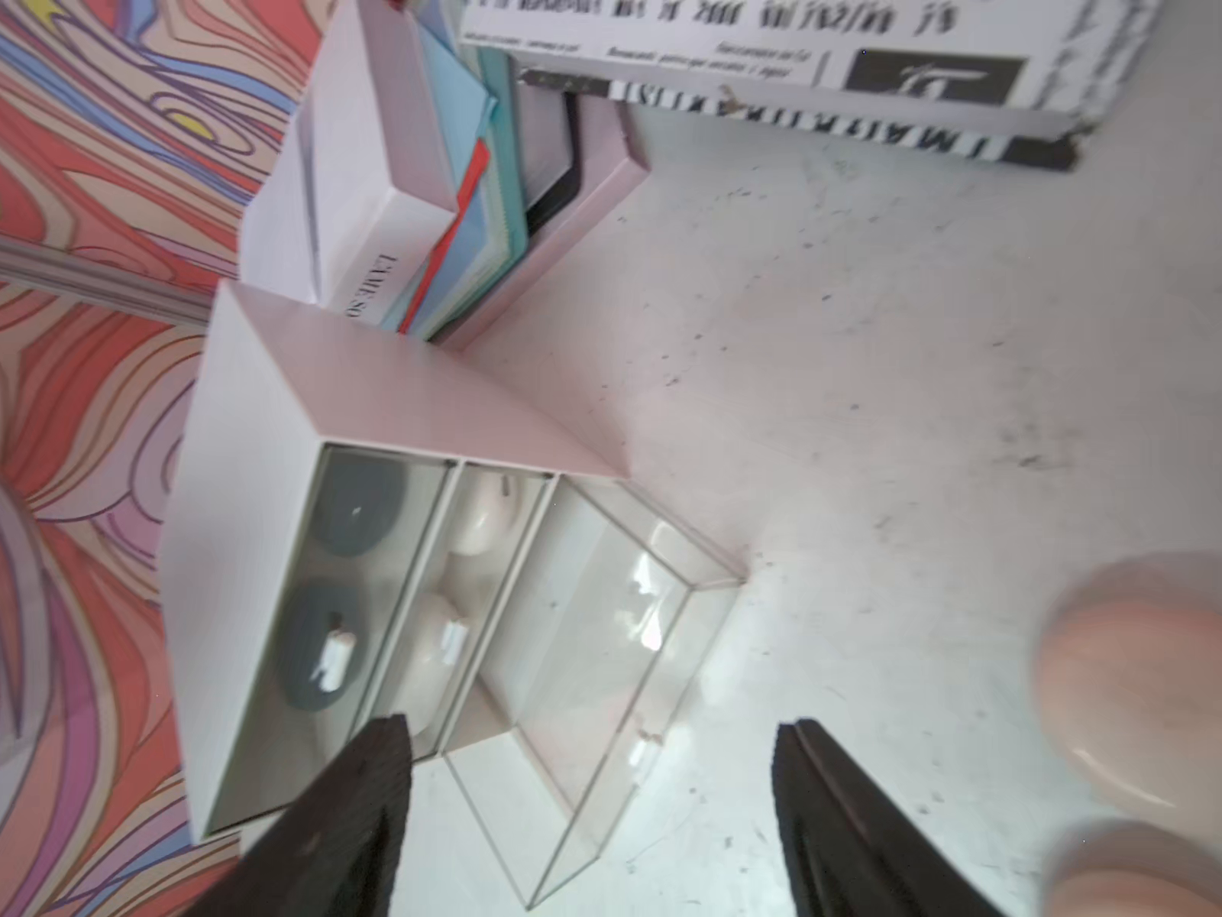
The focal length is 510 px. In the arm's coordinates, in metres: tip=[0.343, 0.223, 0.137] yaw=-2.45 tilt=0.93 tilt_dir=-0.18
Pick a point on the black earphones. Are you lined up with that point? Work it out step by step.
Black earphones: at (350, 509)
Where the gripper would land if lowered straight down: (830, 663)
Gap right in the picture ≈ -0.111 m
Gap up in the picture ≈ 0.049 m
Picture right, in the arm's axes = (cos(yaw), sin(yaw)) = (cos(-2.45), sin(-2.45)) = (-0.770, -0.638)
Picture up, in the arm's axes = (-sin(yaw), cos(yaw)) = (0.638, -0.770)
Move = gap right · picture right + gap up · picture up = -0.111 · (-0.770, -0.638) + 0.049 · (0.638, -0.770) = (0.117, 0.033) m
Target = tip + move = (0.343, 0.223) + (0.117, 0.033) = (0.460, 0.256) m
Length of the move = √(0.117² + 0.033²) = 0.122 m
Lined up (within 0.02 m)? 0.122 ≥ 0.02, so no
